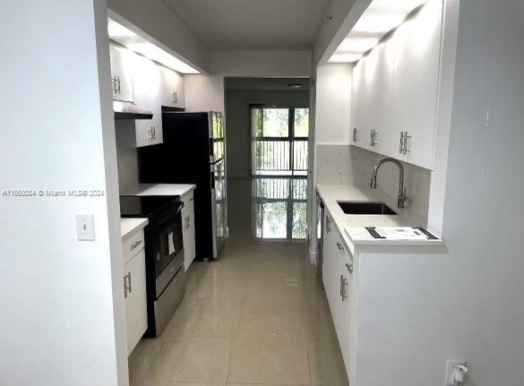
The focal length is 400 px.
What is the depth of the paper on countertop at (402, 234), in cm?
192.9
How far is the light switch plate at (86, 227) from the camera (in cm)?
179.8
